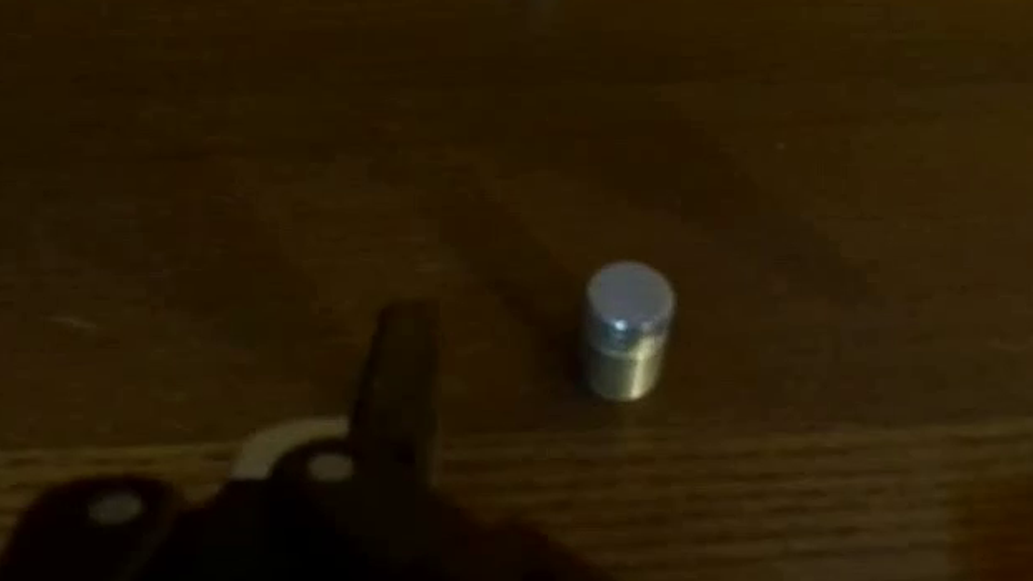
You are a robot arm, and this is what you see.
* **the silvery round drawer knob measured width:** 1.2 centimeters.
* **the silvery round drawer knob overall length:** 2.0 centimeters.
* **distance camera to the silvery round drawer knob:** 16.2 centimeters.
